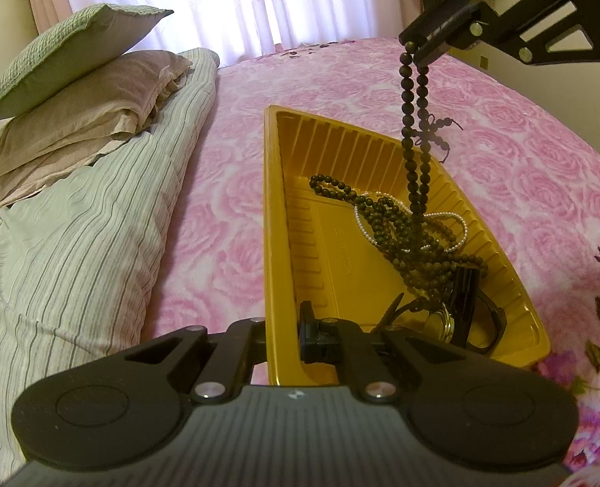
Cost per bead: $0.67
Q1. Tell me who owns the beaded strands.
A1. I can't tell who owns the beaded strands from the photo.

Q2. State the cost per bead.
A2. The cost per bead is $0.67.

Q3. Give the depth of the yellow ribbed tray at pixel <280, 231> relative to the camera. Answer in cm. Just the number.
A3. 14.6

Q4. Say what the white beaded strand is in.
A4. The white beaded strand is in the yellow tray.

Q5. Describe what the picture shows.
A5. A black gripper is over a yellow ribbed tray holding dark and white beaded strands on a pink rose-patterned cover, with a striped cover and stacked pillows to the left, while another black arm at the top right holds up a dark beaded strand.

